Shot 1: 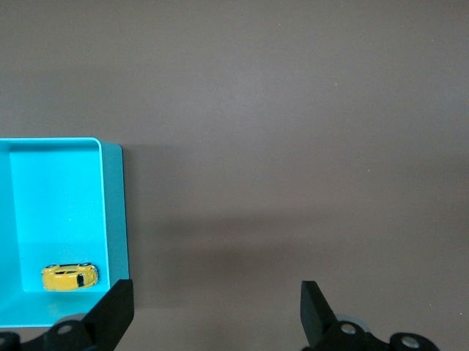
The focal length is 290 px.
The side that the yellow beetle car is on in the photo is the left.
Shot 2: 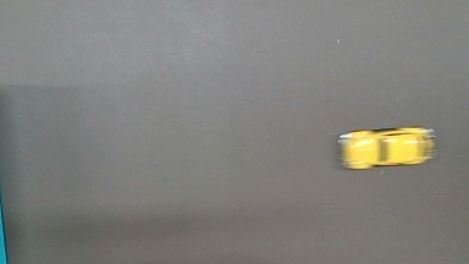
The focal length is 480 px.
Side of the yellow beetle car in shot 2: right.
